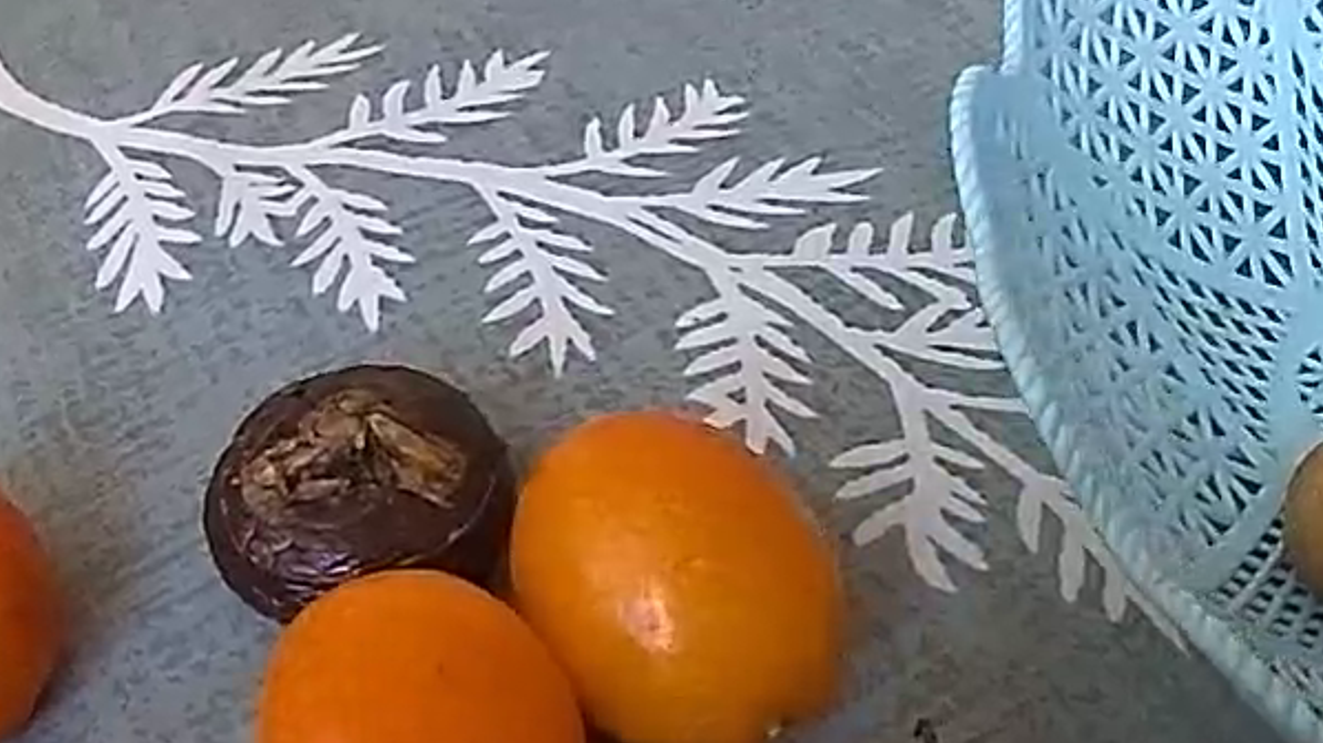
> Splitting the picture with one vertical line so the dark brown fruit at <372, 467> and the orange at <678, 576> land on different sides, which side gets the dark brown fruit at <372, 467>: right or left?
Left
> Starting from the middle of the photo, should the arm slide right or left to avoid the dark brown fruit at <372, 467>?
Right
